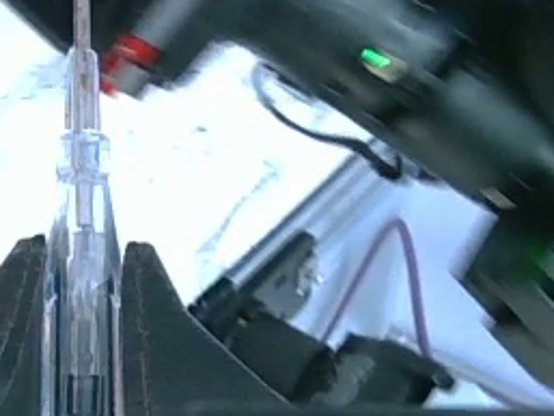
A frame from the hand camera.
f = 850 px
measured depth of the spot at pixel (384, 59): 221mm
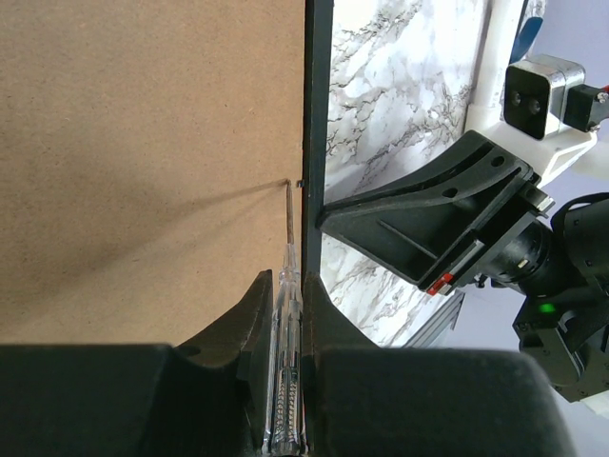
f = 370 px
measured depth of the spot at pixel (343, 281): 324mm
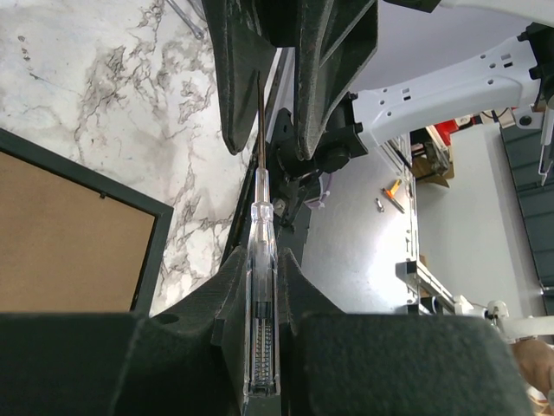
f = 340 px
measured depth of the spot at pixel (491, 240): 2209mm
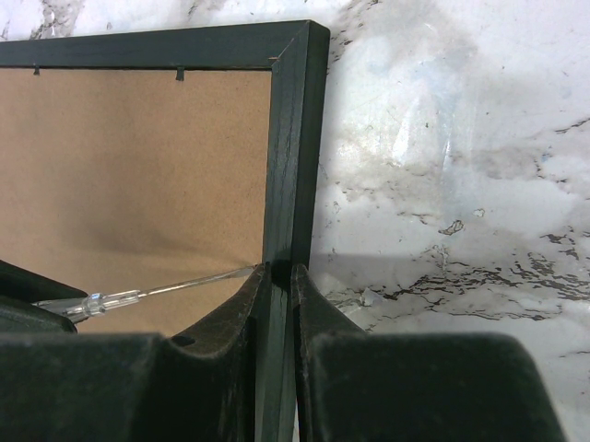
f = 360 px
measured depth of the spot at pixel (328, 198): 147mm
